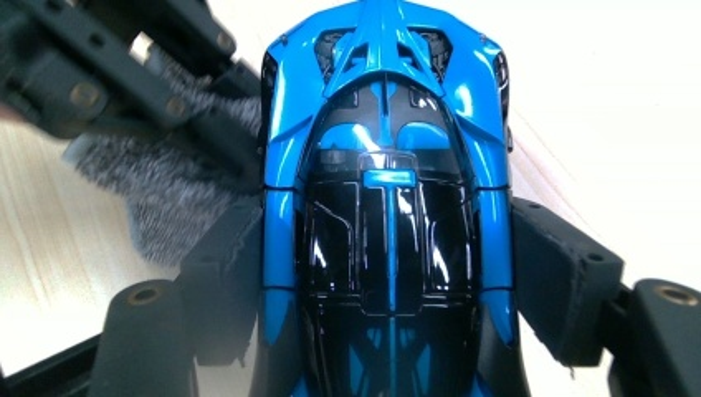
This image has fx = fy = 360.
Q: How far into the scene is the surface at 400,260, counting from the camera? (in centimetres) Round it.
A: I'd say 8 cm.
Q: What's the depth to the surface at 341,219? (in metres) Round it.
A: I'd estimate 0.08 m.
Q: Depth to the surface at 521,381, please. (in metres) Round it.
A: Approximately 0.07 m.
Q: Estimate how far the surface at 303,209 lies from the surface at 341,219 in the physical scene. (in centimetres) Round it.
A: It comes to 1 cm.
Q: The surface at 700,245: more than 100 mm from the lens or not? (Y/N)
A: Y
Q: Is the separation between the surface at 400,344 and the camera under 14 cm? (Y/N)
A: Y
